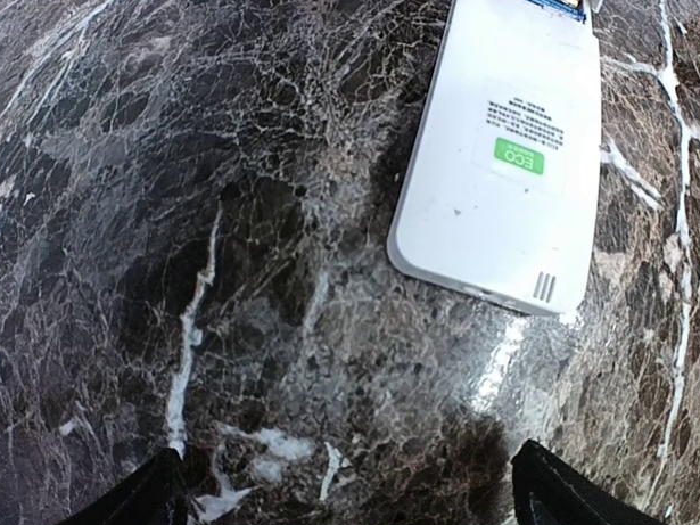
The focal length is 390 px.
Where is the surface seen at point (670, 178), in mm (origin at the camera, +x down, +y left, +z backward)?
(-34, -127, -116)

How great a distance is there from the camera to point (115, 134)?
0.110m

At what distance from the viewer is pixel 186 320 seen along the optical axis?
103 millimetres

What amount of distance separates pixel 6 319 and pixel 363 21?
0.543ft

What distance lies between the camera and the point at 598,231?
0.111 m

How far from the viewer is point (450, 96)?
0.318 ft

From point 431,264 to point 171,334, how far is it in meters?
0.074

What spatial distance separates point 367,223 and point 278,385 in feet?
0.167

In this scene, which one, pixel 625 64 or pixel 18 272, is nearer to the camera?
pixel 18 272

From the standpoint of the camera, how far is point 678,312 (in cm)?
10.9

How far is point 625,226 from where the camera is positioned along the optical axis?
0.112 meters

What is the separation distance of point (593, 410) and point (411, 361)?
0.065 metres

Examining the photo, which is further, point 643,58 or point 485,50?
point 643,58

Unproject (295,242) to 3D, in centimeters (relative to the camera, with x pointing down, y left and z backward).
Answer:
(-0.6, 1.5, -10.7)

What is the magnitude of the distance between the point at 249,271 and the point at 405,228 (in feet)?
0.146

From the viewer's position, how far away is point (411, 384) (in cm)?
10.3

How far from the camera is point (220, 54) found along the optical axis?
0.116 m

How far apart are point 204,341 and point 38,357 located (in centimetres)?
6.4

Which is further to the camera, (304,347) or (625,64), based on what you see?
(625,64)

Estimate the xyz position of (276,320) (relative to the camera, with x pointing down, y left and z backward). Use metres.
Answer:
(0.016, 0.020, -0.104)

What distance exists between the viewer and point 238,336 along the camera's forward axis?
0.103 meters
